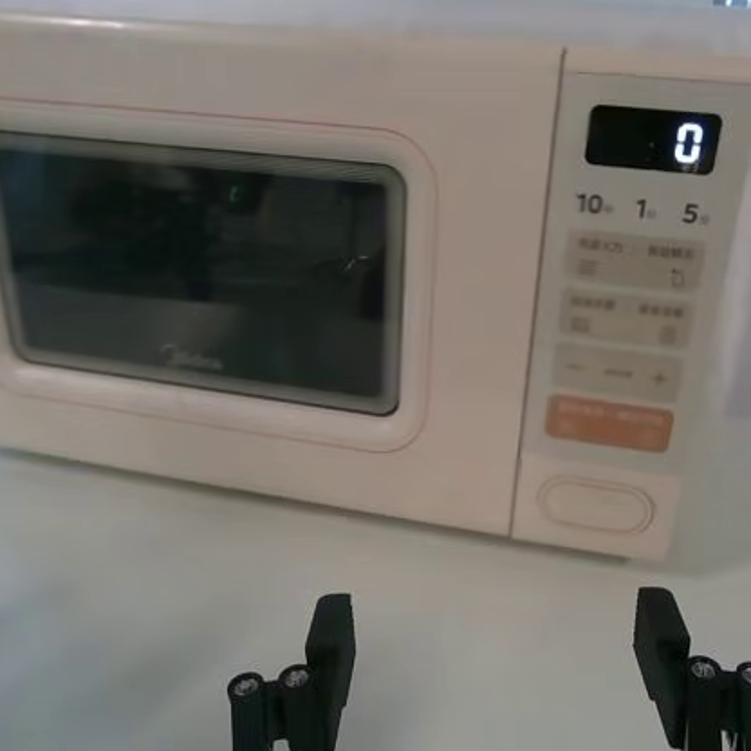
Lengthwise, the button at [573, 502] comes in at around 5.6 cm.
The button at [573, 502] is at a depth of 35.4 cm.
